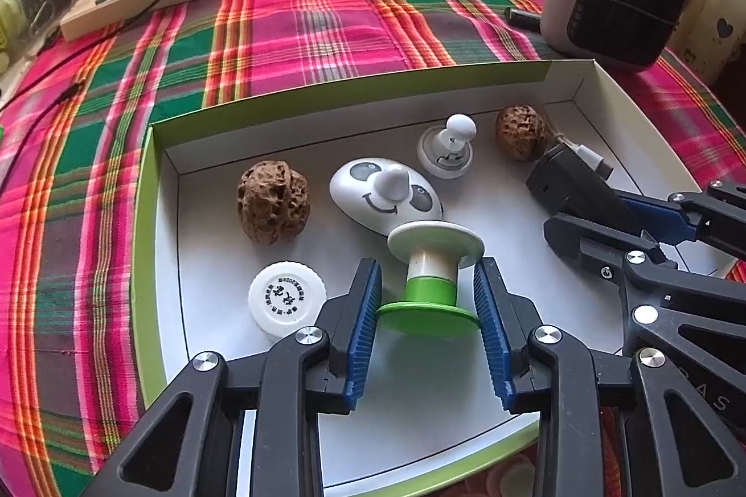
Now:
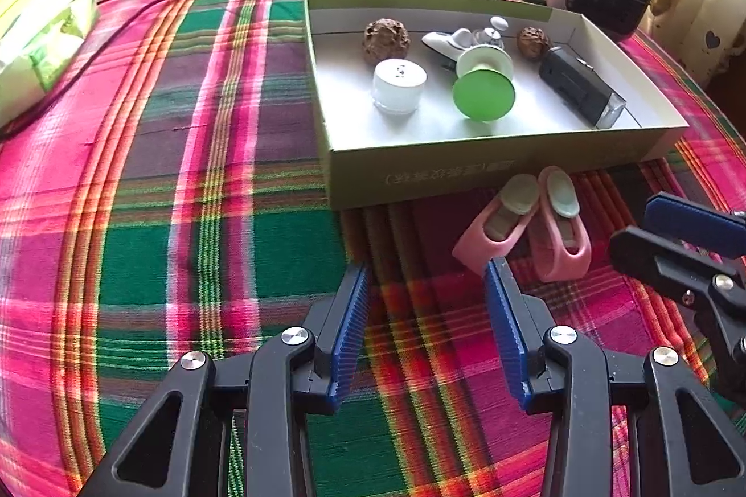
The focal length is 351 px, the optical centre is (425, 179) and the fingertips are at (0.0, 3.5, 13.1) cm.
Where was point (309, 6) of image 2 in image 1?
[161, 146]
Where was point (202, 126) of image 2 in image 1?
[84, 352]
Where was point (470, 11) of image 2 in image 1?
[423, 93]
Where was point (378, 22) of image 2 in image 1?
[248, 182]
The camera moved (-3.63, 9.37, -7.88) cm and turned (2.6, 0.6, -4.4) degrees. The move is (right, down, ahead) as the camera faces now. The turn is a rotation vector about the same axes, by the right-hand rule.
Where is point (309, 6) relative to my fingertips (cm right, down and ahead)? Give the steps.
In image 1: (161, 146)
Lens distortion: too large to triangulate
Depth by eye ~ 19.9 cm
Right of the camera ~ -7.5 cm
Down from the camera ~ -11.2 cm
From the fingertips = (right, down, depth) - fingertips = (-7.5, -11.2, 19.9) - (0.0, 3.5, 13.1) = (-7.5, -14.7, 6.8) cm
Would closing now pinch that exact spot? no
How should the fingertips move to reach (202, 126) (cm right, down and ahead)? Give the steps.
In image 1: (84, 352)
Lens distortion: too large to triangulate
Depth by eye ~ 15.3 cm
Right of the camera ~ -11.5 cm
Down from the camera ~ -2.7 cm
From the fingertips = (right, down, depth) - fingertips = (-11.5, -2.7, 15.3) - (0.0, 3.5, 13.1) = (-11.5, -6.2, 2.2) cm
Would closing now pinch that exact spot? no
